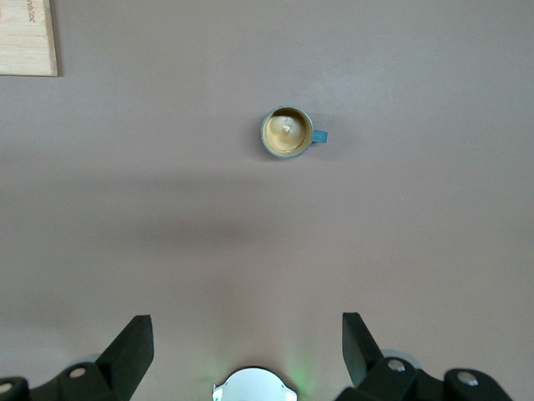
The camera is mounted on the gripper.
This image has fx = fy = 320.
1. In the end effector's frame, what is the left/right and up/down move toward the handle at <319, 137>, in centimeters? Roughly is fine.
right: 10 / up: 12
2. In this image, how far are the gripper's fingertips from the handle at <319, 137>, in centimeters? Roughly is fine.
45
